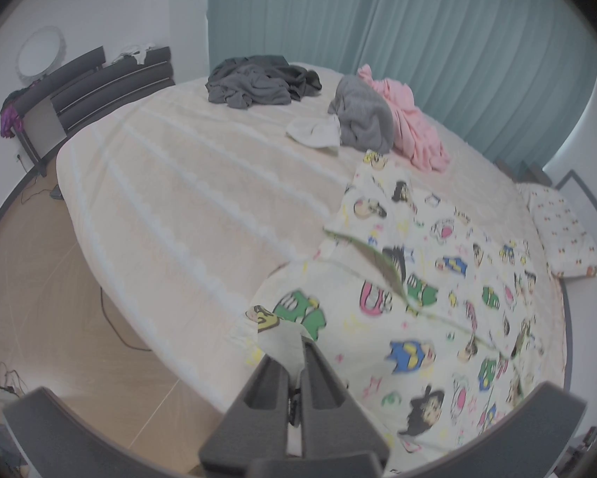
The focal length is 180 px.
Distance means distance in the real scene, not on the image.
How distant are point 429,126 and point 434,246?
372 mm

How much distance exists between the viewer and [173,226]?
18.3cm

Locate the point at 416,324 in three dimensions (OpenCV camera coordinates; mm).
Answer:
(128, 91, 165)

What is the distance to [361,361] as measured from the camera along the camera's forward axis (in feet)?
0.46

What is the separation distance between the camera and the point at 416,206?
275mm

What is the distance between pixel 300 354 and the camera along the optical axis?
7.2 centimetres

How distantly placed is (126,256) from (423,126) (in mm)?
630

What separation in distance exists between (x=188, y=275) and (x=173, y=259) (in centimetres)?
2.6

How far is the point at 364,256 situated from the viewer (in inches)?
7.70

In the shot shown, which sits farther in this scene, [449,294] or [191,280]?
[449,294]

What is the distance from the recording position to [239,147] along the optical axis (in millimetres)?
283

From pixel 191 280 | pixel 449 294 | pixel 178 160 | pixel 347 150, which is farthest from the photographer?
pixel 347 150

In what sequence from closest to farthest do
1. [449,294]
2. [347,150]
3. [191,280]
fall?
[191,280] → [449,294] → [347,150]

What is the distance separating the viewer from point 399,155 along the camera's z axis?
1.231ft

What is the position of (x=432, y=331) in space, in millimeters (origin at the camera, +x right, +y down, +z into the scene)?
(151, 102, 162)

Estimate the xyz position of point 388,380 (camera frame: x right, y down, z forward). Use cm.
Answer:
(8.5, 13.1, 13.1)

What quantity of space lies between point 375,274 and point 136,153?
421mm

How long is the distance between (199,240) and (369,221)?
199mm

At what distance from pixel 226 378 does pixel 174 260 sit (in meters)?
0.13

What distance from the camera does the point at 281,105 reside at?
16.39 inches

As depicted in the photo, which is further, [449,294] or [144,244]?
[449,294]

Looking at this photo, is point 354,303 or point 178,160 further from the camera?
point 178,160

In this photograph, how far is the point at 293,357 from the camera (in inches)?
2.78
